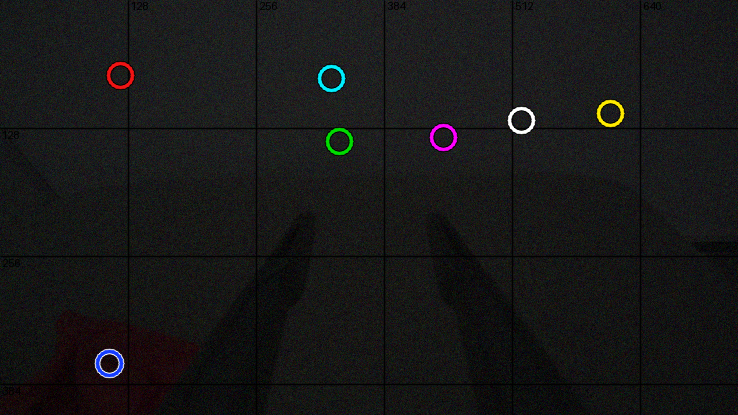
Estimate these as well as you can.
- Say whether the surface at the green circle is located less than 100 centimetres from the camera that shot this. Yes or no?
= yes
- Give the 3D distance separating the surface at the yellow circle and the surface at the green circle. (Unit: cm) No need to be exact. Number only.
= 53
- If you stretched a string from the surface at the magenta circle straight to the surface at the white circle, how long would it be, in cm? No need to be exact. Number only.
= 15
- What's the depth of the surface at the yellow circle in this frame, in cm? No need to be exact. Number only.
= 51
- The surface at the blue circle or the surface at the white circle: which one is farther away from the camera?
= surface at the white circle
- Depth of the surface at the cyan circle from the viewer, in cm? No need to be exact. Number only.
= 54
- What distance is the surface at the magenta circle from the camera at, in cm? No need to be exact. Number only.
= 58
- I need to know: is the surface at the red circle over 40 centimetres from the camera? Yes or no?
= yes
